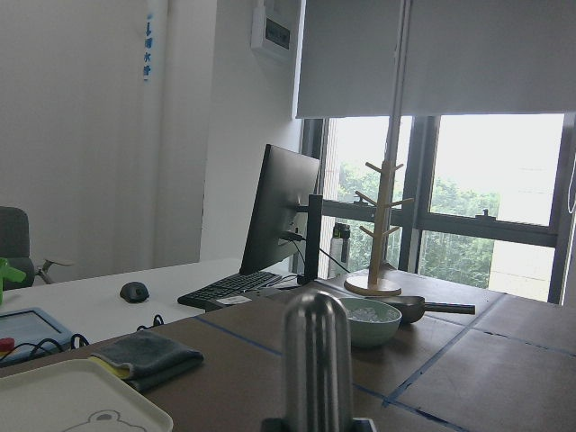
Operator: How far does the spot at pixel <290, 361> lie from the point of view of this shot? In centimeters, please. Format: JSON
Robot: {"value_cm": 13.7}
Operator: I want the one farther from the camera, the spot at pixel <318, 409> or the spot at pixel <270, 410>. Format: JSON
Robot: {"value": "spot at pixel <270, 410>"}
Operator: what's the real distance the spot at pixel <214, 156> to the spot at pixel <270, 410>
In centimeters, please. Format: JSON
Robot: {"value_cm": 206.3}
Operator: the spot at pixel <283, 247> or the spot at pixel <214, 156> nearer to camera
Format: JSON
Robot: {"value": "spot at pixel <283, 247>"}
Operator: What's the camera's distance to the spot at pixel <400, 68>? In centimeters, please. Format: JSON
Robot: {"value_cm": 134.7}
